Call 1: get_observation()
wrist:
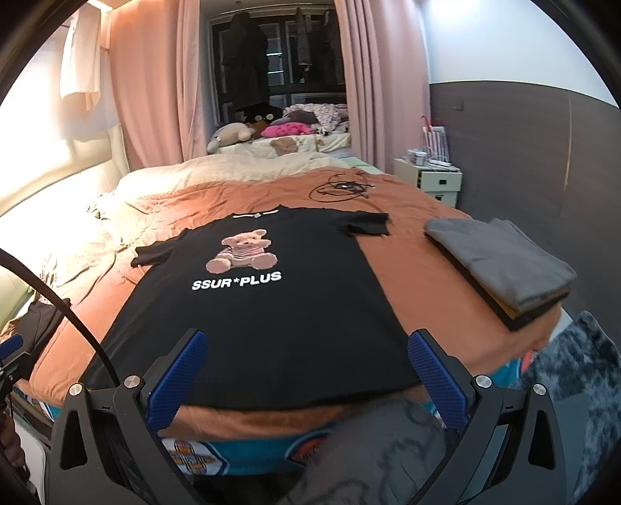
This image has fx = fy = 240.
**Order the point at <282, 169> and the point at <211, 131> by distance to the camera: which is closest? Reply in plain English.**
For the point at <282, 169> versus the point at <211, 131>, closer to the camera is the point at <282, 169>.

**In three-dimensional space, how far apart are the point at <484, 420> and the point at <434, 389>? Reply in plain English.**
The distance separating the point at <484, 420> and the point at <434, 389> is roughly 3.5 centimeters.

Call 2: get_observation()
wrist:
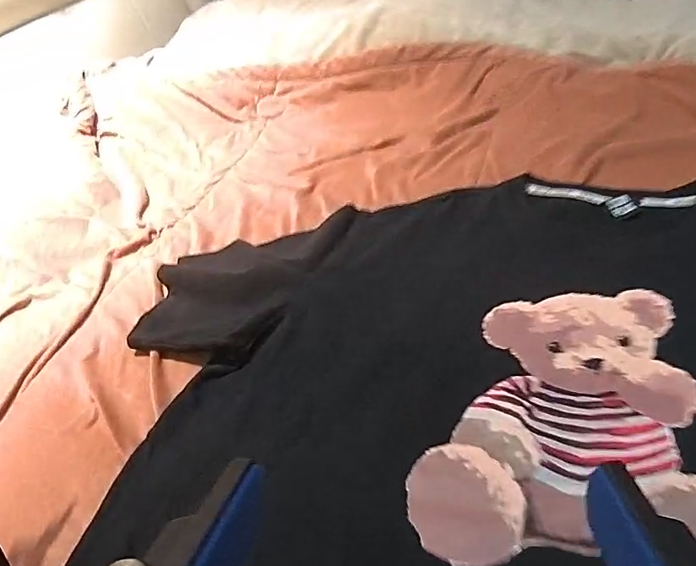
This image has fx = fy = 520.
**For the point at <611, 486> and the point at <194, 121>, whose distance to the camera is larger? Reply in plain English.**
Out of the point at <611, 486> and the point at <194, 121>, the one further from the camera is the point at <194, 121>.

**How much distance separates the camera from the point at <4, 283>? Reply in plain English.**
In camera coordinates, the point at <4, 283> has a depth of 73.9 centimeters.

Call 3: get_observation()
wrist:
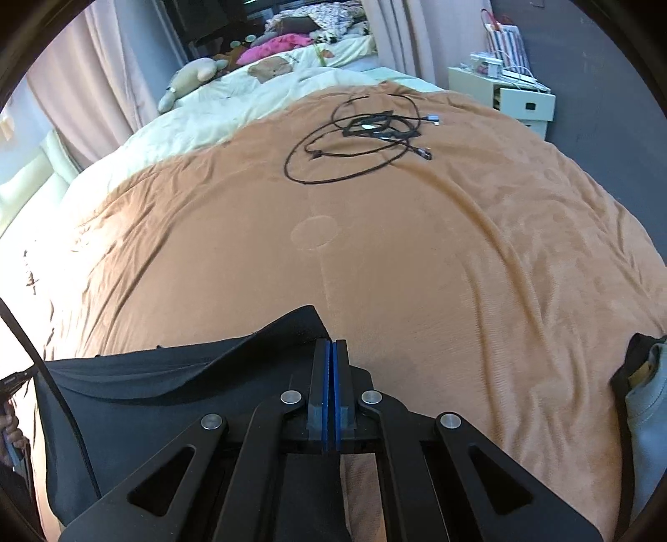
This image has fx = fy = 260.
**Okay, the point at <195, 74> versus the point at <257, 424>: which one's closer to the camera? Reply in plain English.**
Between the point at <195, 74> and the point at <257, 424>, the one that comes first in depth is the point at <257, 424>.

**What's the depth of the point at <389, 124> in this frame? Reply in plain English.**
The depth of the point at <389, 124> is 35.4 centimeters.

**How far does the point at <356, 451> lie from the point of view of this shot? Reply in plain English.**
Measured from the camera, the point at <356, 451> is 6.6 centimeters away.

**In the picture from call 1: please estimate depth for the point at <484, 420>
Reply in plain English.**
The point at <484, 420> has a depth from the camera of 4.7 centimeters.

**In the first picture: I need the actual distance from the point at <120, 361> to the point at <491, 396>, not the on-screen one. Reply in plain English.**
The vector from the point at <120, 361> to the point at <491, 396> has a length of 37.6 centimeters.

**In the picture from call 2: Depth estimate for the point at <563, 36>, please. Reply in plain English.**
Seen from the camera, the point at <563, 36> lies at a depth of 79.1 centimeters.

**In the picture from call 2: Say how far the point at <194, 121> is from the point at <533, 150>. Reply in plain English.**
The straight-line distance between the point at <194, 121> and the point at <533, 150> is 70.5 centimeters.

